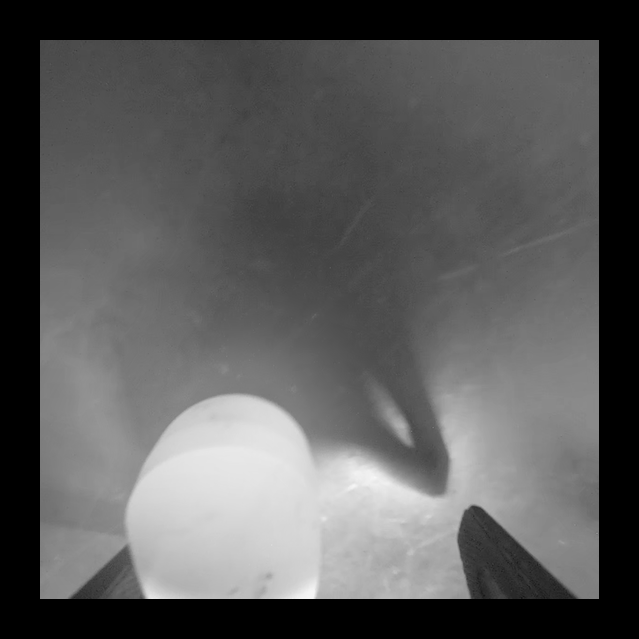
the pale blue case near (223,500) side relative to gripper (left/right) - left
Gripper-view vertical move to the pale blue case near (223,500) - up
